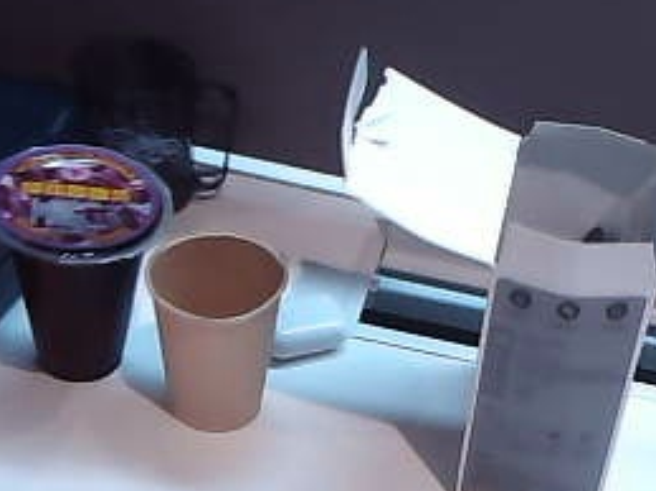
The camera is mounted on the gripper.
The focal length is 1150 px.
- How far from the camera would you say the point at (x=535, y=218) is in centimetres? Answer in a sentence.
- The point at (x=535, y=218) sits about 56.9 centimetres away.
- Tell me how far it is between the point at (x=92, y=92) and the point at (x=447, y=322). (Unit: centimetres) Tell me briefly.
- Close to 28.2 centimetres.
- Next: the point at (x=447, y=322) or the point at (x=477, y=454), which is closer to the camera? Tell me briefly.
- Closer: the point at (x=477, y=454)
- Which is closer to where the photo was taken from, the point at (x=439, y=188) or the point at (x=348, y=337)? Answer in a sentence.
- The point at (x=439, y=188) is closer to the camera.
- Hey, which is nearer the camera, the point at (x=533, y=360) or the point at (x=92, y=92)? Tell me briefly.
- Closer: the point at (x=533, y=360)
